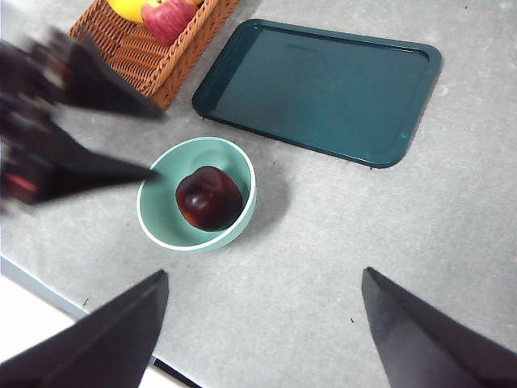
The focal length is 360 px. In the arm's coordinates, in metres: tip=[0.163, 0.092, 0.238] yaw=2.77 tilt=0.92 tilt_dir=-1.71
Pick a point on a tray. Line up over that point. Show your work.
Tray: pixel (324, 88)
Spot straight below the gripper: (339, 352)
Error right in the picture ≈ 0.011 m (measured parallel to the ground, though from here the point appears left of the landing spot)
Error up in the picture ≈ 0.281 m
Picture right, in the arm's axes = (cos(yaw), sin(yaw)) = (cos(2.77), sin(2.77)) = (-0.932, 0.363)
Picture up, in the arm's axes = (-sin(yaw), cos(yaw)) = (-0.363, -0.932)
Move = error right · picture right + error up · picture up = 0.011 · (-0.932, 0.363) + 0.281 · (-0.363, -0.932) = (-0.112, -0.258) m
Target = tip + move = (0.163, 0.092) + (-0.112, -0.258) = (0.051, -0.166) m
Distance to move = √((-0.112)² + (-0.258)²) = 0.281 m
Lined up before the move (within 0.02 m)? 0.281 ≥ 0.02, so no
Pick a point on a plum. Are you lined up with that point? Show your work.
Plum: pixel (209, 198)
Spot straight below the gripper: (339, 352)
Error right in the picture ≈ -0.099 m
Error up in the picture ≈ 0.124 m
Picture right, in the arm's axes = (cos(yaw), sin(yaw)) = (cos(2.77), sin(2.77)) = (-0.932, 0.363)
Picture up, in the arm's axes = (-sin(yaw), cos(yaw)) = (-0.363, -0.932)
Move = error right · picture right + error up · picture up = -0.099 · (-0.932, 0.363) + 0.124 · (-0.363, -0.932) = (0.047, -0.152) m
Target = tip + move = (0.163, 0.092) + (0.047, -0.152) = (0.210, -0.060) m
Distance to move = √(0.047² + (-0.152)²) = 0.159 m
Lined up (within 0.02 m)? 0.159 ≥ 0.02, so no
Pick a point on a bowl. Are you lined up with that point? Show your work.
Bowl: pixel (161, 217)
Spot straight below the gripper: (339, 352)
Error right in the picture ≈ -0.154 m
Error up in the picture ≈ 0.118 m
Picture right, in the arm's axes = (cos(yaw), sin(yaw)) = (cos(2.77), sin(2.77)) = (-0.932, 0.363)
Picture up, in the arm's axes = (-sin(yaw), cos(yaw)) = (-0.363, -0.932)
Move = error right · picture right + error up · picture up = -0.154 · (-0.932, 0.363) + 0.118 · (-0.363, -0.932) = (0.101, -0.166) m
Target = tip + move = (0.163, 0.092) + (0.101, -0.166) = (0.264, -0.074) m
Distance to move = √(0.101² + (-0.166)²) = 0.194 m
Lined up (within 0.02 m)? 0.194 ≥ 0.02, so no
